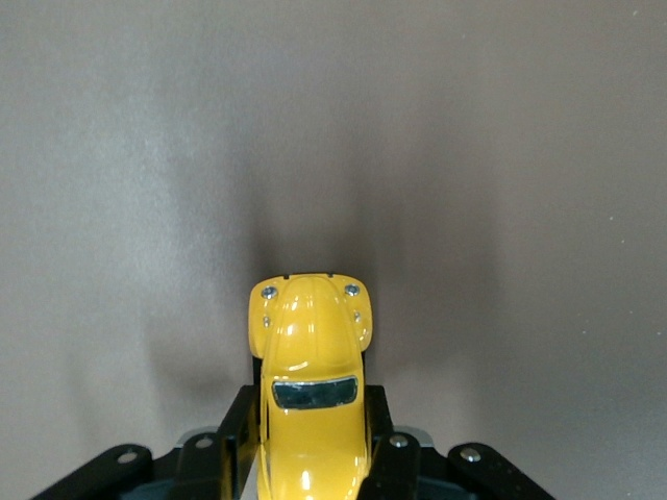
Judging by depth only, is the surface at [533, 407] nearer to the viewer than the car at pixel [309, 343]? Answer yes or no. No.
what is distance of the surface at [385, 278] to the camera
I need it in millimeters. 173 millimetres.
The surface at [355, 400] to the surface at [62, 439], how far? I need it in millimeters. 117 millimetres.
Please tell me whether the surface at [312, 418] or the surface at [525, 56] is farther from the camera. The surface at [525, 56].
